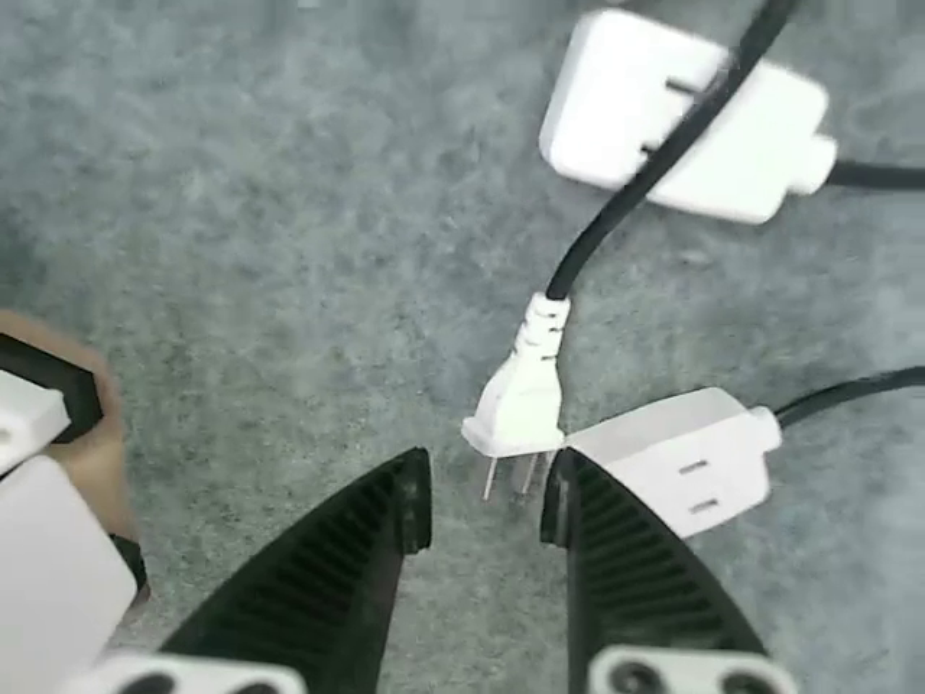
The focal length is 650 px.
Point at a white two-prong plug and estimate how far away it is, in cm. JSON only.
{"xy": [515, 420], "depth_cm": 16.2}
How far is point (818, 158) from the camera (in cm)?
13.5
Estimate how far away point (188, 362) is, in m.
0.161
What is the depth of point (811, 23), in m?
0.136
